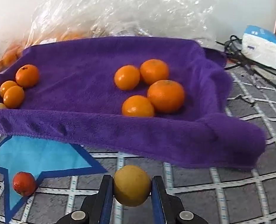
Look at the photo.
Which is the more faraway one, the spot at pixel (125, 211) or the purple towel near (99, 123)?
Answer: It's the purple towel near (99, 123).
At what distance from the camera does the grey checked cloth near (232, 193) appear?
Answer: About 12.9 cm.
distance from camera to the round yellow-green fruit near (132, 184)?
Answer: Roughly 10.2 cm.
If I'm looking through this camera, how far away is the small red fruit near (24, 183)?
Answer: Depth: 13.1 cm.
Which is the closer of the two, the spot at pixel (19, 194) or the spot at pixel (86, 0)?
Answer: The spot at pixel (19, 194), I think.
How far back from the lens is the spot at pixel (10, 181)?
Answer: About 14.6 cm from the camera.
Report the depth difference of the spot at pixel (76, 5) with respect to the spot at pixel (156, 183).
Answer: It's 25.6 cm deeper.
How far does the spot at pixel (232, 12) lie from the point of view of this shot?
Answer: Around 39.4 cm.
